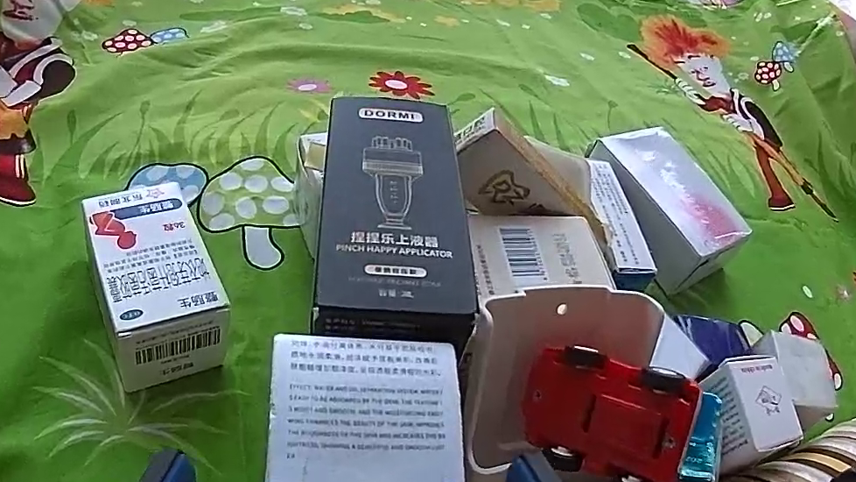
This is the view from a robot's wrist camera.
Suppose the image is cut in two down the middle and only the right piece is saved. Is the red toy car in the saved piece? -> Yes.
Tap the barcode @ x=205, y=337 on its left side, camera view. Does the barcode end up farther or closer, relative to the red toy car? -> Closer.
